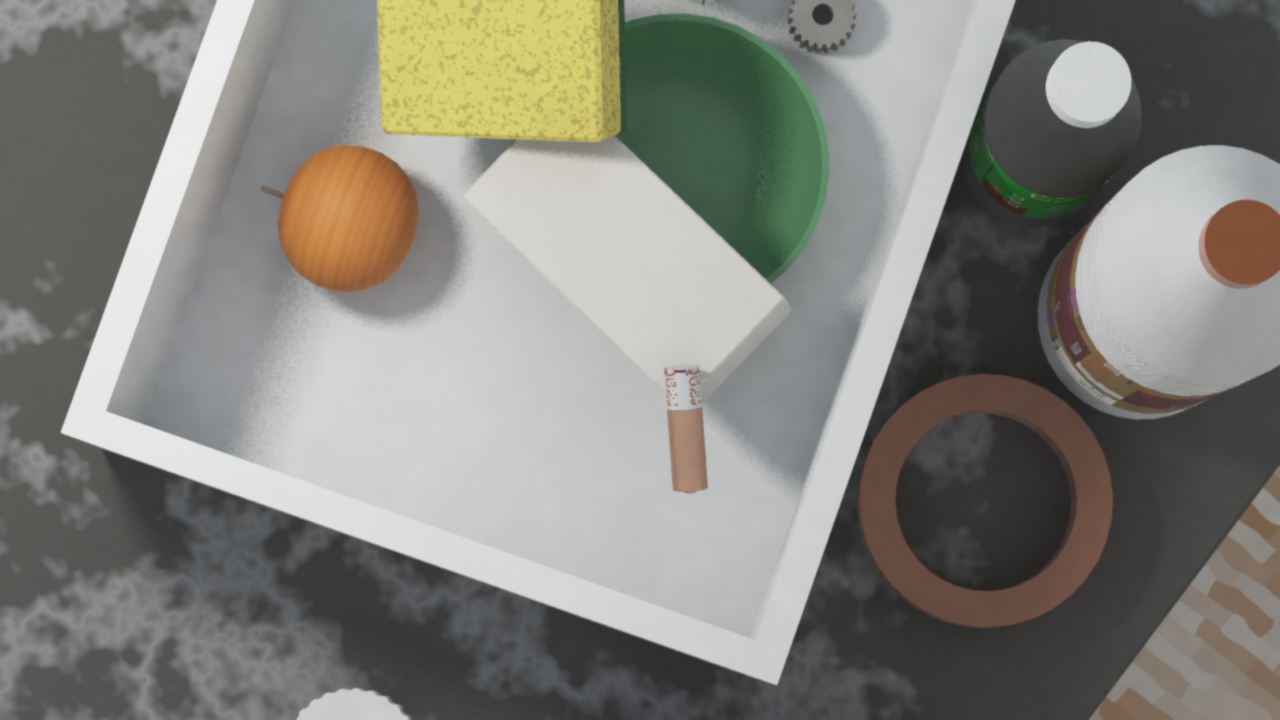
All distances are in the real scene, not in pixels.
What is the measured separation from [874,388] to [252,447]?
28.3 cm

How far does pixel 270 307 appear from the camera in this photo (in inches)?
68.52

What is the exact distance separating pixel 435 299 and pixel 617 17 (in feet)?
0.54

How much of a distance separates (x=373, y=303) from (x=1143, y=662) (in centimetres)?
85.8

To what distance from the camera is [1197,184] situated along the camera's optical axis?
1482 millimetres

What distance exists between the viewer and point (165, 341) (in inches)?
67.59

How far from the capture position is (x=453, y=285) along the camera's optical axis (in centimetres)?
174.1

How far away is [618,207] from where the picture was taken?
5.457 feet

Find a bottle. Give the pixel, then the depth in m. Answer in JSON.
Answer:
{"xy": [1052, 132], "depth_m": 1.565}

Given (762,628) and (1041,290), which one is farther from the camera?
(1041,290)

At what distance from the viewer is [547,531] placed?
5.687ft

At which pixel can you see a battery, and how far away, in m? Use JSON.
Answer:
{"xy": [685, 428], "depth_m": 1.638}

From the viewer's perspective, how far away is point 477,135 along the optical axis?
1.66 metres

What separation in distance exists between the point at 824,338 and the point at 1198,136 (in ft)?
0.60

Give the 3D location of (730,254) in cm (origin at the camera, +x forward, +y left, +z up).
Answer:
(165.6, -3.7, 4.3)

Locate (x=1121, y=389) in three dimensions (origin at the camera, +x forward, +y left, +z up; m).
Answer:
(1.630, -0.192, -0.012)

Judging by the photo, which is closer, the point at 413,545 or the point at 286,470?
the point at 413,545

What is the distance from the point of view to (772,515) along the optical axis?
1734 mm
